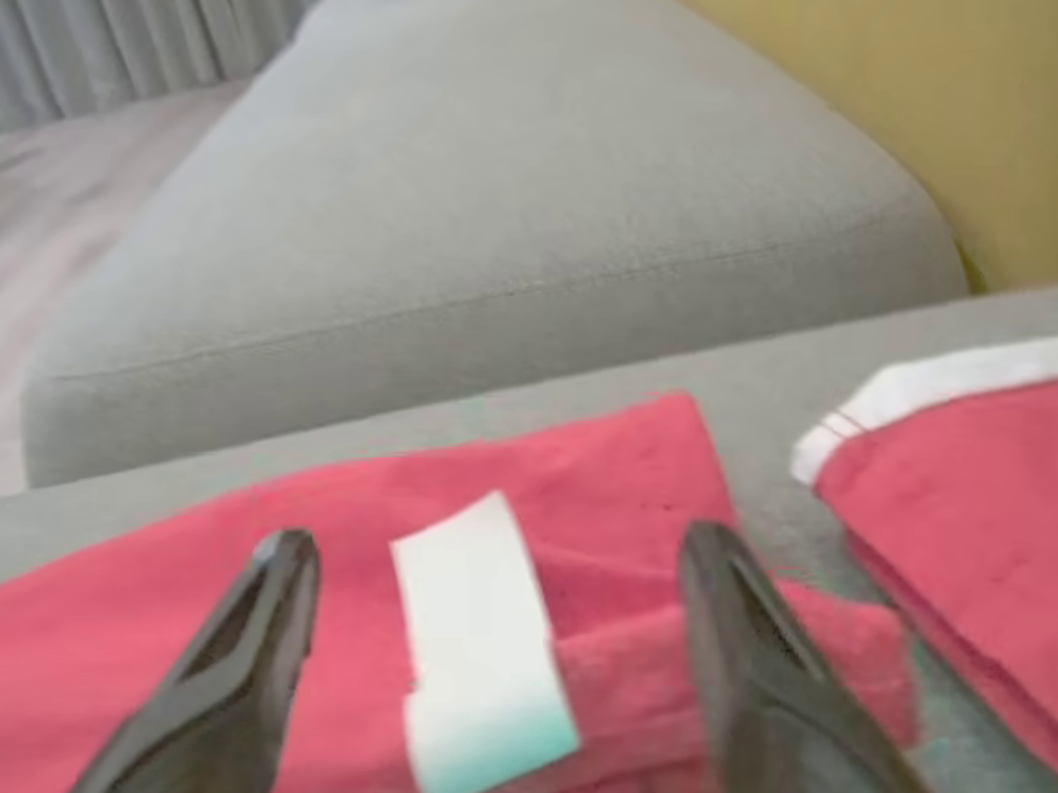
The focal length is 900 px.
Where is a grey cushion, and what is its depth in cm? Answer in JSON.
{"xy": [521, 189], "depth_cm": 51.6}
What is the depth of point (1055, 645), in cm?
14.0
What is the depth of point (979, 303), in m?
0.329
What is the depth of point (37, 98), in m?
3.263
